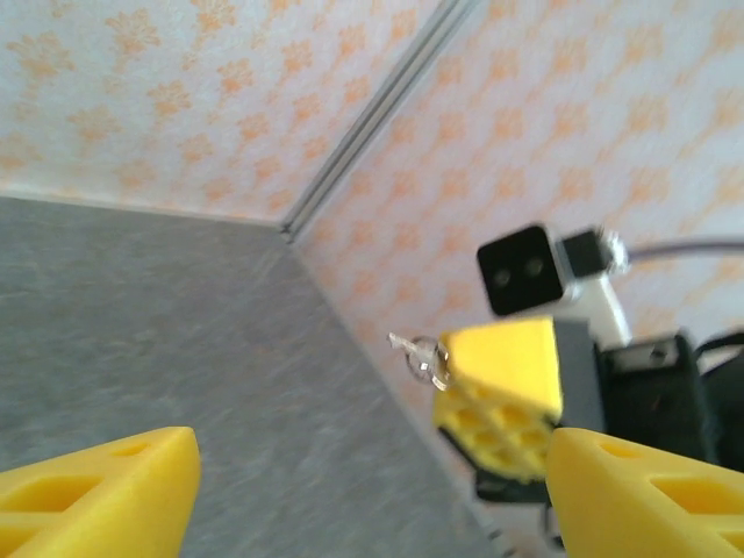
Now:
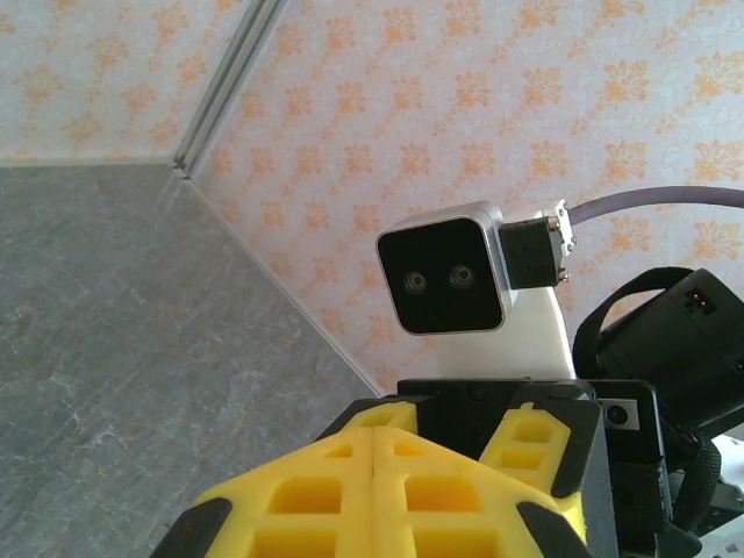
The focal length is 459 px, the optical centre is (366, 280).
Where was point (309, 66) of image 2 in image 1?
[418, 153]
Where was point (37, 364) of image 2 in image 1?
[153, 383]
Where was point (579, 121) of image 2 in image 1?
[688, 219]
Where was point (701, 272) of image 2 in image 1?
moved
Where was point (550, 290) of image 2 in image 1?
moved
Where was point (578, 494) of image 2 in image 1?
moved
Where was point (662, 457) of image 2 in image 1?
moved
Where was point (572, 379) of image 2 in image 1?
moved
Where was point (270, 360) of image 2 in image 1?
[351, 421]
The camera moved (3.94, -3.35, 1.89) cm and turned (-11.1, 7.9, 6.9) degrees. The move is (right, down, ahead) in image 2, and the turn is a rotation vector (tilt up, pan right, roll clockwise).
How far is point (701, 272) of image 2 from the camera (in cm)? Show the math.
Same point in image 1: it moved, so can't triangulate
Depth by eye ≈ 19.8 cm
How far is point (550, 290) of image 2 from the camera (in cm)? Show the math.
Same point in image 1: it moved, so can't triangulate
Depth by eye ≈ 15.5 cm
